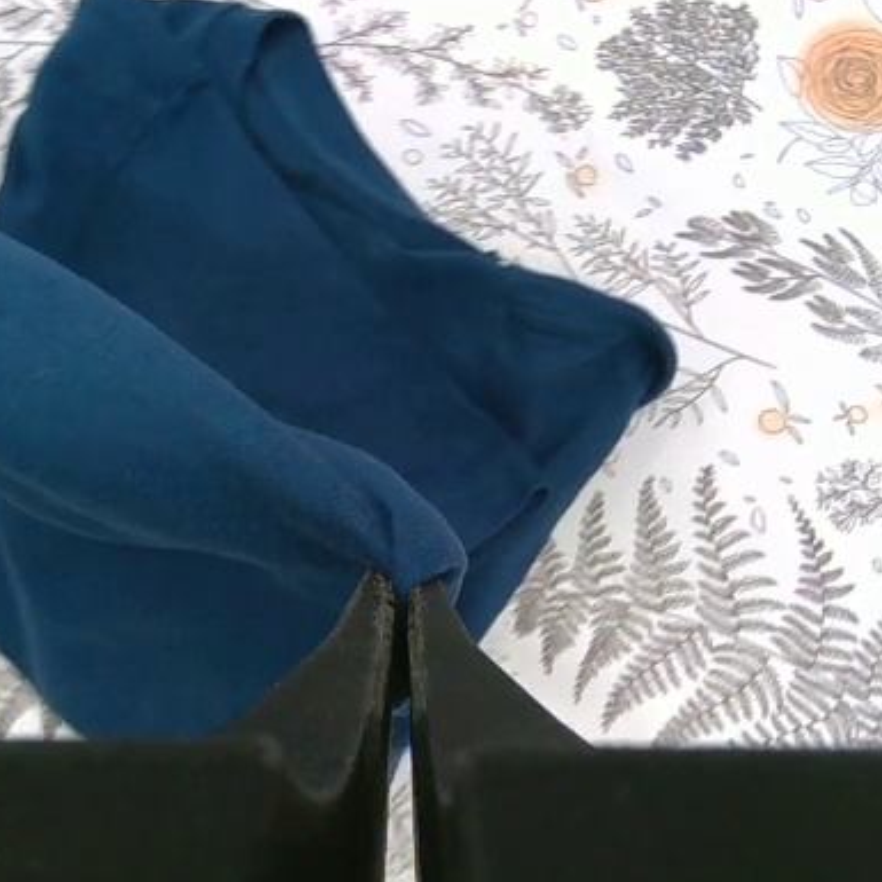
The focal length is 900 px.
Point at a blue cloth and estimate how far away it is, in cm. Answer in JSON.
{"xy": [193, 166], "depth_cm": 31.5}
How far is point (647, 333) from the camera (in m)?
0.273
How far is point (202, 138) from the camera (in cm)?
31.6
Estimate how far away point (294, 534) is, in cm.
16.6
